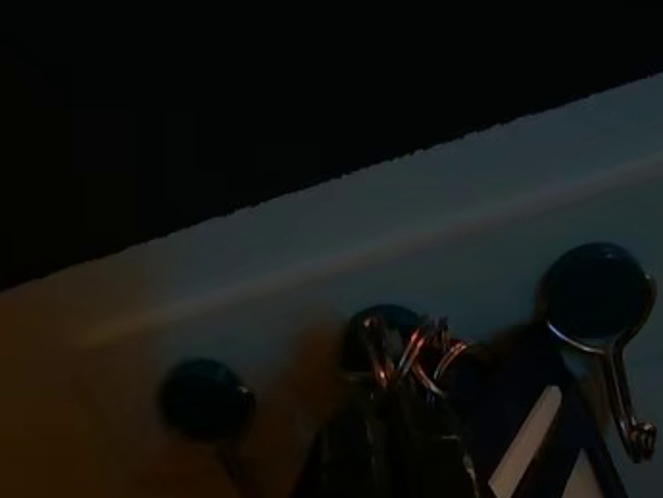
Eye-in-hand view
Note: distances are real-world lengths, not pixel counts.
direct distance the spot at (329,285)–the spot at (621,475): 78 mm
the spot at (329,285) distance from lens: 158 mm
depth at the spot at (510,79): 146 mm
